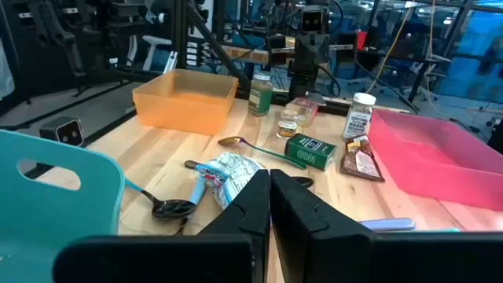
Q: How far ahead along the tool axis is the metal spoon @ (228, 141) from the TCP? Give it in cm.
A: 36.8 centimeters
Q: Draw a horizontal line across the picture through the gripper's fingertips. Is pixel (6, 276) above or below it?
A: below
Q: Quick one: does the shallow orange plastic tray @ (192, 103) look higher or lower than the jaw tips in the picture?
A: higher
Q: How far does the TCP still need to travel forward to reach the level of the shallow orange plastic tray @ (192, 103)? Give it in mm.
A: 396 millimeters
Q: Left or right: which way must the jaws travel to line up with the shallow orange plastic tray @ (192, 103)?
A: left
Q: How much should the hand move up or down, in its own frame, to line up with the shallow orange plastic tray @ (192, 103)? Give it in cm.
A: down 4.8 centimeters
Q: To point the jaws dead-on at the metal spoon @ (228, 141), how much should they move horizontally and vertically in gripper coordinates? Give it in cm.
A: left 5.6 centimeters, down 11.7 centimeters
